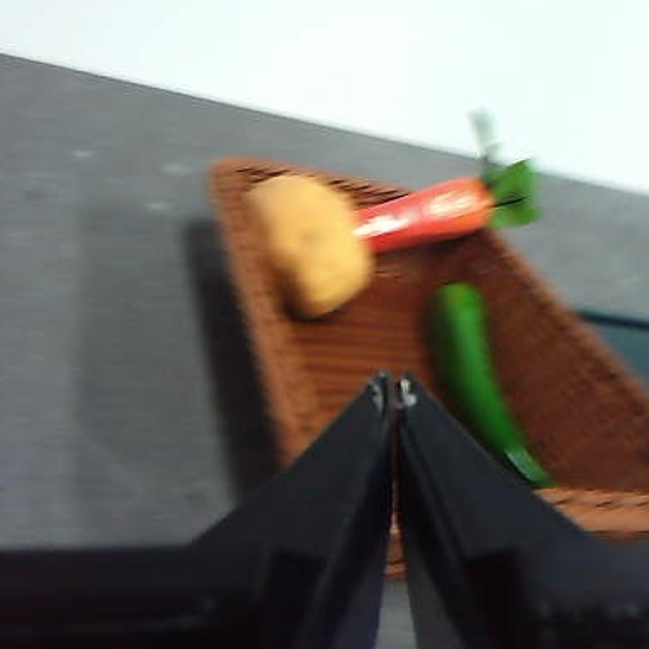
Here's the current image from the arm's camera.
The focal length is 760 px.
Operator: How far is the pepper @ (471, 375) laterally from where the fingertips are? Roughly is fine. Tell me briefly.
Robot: It's 39 millimeters to the right.
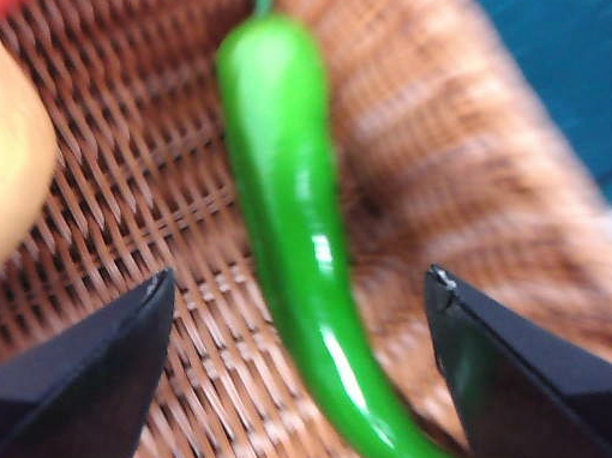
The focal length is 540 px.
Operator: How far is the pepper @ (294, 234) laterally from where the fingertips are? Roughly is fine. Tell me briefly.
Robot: It's 2 millimeters to the left.
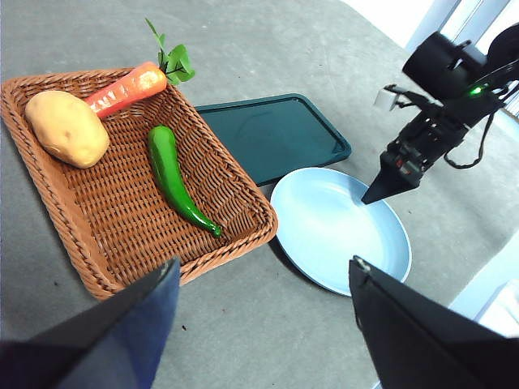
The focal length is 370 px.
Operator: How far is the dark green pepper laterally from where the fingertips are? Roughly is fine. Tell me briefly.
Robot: It's 104 millimeters to the left.
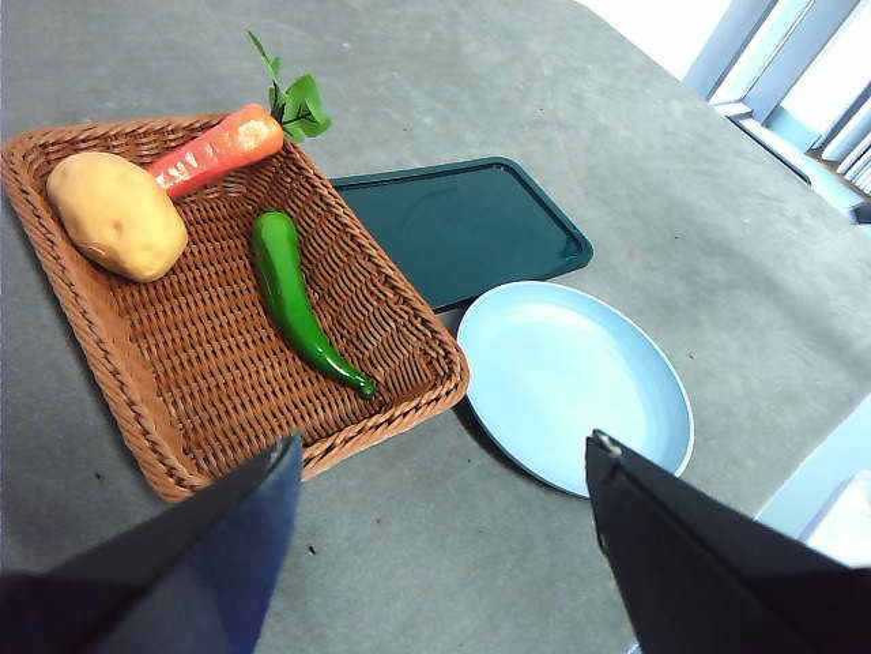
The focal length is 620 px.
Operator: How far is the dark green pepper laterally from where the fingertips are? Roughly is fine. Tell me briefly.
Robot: It's 100 millimeters to the left.
